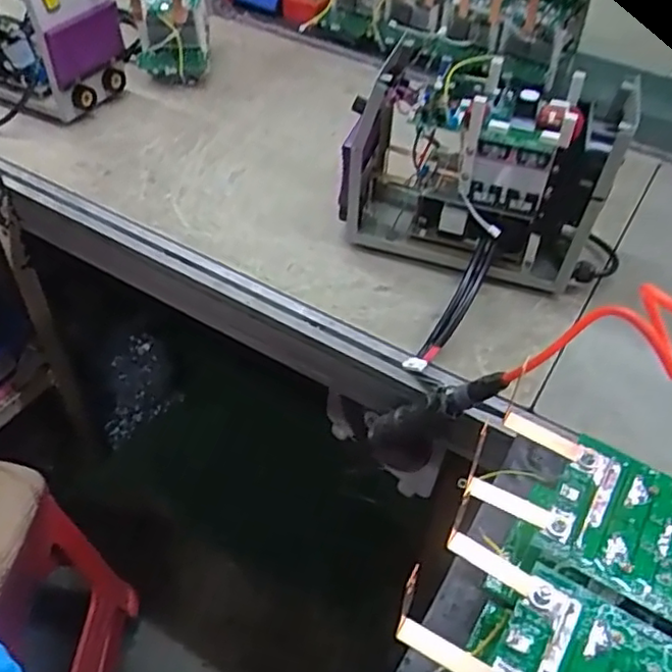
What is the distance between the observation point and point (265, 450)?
148.4 cm

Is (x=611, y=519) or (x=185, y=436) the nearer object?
(x=611, y=519)

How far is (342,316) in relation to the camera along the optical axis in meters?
0.805

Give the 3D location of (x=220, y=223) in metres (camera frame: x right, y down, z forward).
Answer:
(-0.160, -0.156, 0.917)

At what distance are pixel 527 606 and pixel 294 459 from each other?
108.0cm

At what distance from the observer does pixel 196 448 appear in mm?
1482

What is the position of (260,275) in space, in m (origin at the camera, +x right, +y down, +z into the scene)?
(-0.097, -0.077, 0.848)

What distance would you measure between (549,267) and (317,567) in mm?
818

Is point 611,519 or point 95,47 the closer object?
point 611,519

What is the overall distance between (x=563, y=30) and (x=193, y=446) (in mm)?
1111

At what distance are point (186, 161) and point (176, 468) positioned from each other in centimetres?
71.8

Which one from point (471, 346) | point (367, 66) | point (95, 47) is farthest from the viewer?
point (367, 66)

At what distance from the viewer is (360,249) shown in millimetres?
892

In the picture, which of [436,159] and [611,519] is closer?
[611,519]

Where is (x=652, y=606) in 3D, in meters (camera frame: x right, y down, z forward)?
(0.213, 0.182, 0.442)

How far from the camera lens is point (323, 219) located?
3.023 ft

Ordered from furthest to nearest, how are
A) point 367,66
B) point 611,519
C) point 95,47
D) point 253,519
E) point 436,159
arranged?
point 253,519, point 367,66, point 95,47, point 436,159, point 611,519

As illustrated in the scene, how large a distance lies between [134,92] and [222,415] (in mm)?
703

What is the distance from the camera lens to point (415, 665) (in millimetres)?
521

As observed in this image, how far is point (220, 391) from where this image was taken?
4.962ft

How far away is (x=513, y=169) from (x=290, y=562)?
3.062 feet

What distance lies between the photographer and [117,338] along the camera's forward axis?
148.5 centimetres

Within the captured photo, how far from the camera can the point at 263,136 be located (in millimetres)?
1092
